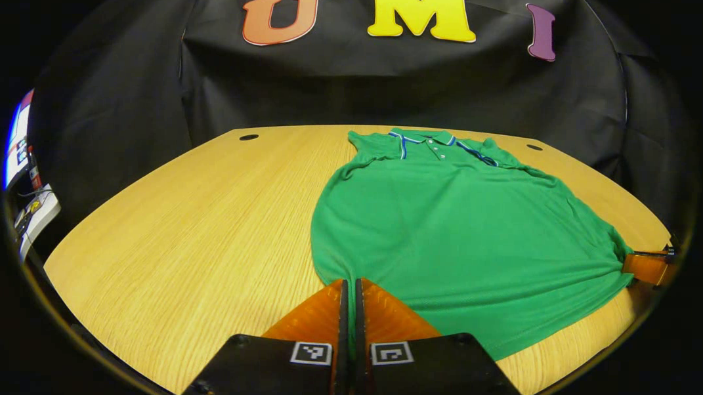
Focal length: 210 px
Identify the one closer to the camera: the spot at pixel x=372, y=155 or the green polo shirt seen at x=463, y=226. the green polo shirt seen at x=463, y=226
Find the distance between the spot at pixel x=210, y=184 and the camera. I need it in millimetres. 280mm
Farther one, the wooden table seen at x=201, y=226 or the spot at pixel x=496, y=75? the spot at pixel x=496, y=75
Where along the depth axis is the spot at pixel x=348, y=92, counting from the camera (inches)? 21.6in
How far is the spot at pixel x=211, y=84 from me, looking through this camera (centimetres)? 52.0cm
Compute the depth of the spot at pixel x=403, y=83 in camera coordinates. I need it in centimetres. 52.1cm
